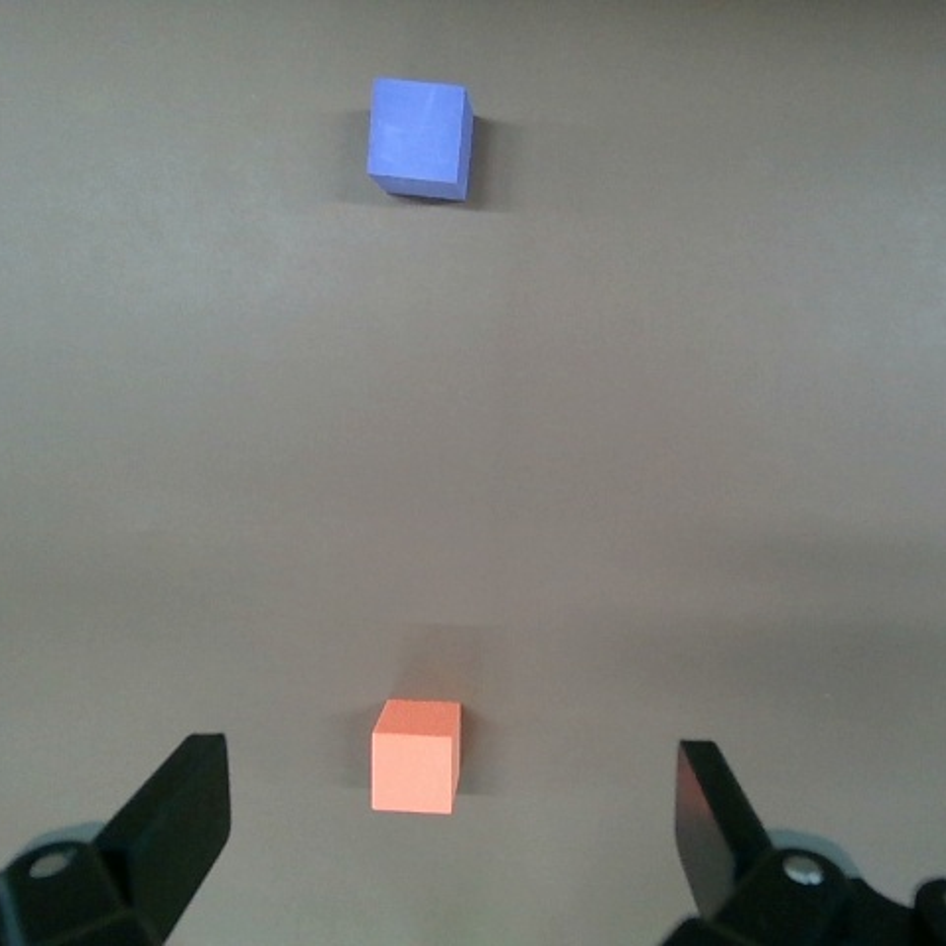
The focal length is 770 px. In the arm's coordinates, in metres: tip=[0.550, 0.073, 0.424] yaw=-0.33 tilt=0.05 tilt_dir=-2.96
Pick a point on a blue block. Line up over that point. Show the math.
Blue block: at (422, 119)
Going straight down, the gripper lands at: (515, 475)
Offset right in the image ≈ -0.056 m
Offset up in the image ≈ 0.242 m
Image right, in the arm's axes = (cos(yaw), sin(yaw)) = (cos(-0.33), sin(-0.33)) = (0.946, -0.324)
Image up, in the arm's axes = (-sin(yaw), cos(yaw)) = (0.324, 0.946)
Move = offset right · image right + offset up · image up = -0.056 · (0.946, -0.324) + 0.242 · (0.324, 0.946) = (0.025, 0.247) m
Goal = tip + move = (0.550, 0.073) + (0.025, 0.247) = (0.575, 0.320) m
Distance to move = √(0.025² + 0.247²) = 0.248 m
Lined up to begin with (within 0.02 m)? 0.248 ≥ 0.02, so no
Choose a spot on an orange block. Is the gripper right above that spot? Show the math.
Orange block: at (418, 730)
Going straight down, the gripper lands at: (515, 475)
Offset right in the image ≈ -0.073 m
Offset up in the image ≈ -0.187 m
Image right, in the arm's axes = (cos(yaw), sin(yaw)) = (cos(-0.33), sin(-0.33)) = (0.946, -0.324)
Image up, in the arm's axes = (-sin(yaw), cos(yaw)) = (0.324, 0.946)
Move = offset right · image right + offset up · image up = -0.073 · (0.946, -0.324) + (-0.187) · (0.324, 0.946) = (-0.130, -0.153) m
Goal = tip + move = (0.550, 0.073) + (-0.130, -0.153) = (0.420, -0.080) m
Distance to move = √((-0.130)² + (-0.153)²) = 0.201 m
Lined up (within 0.02 m)? 0.201 ≥ 0.02, so no
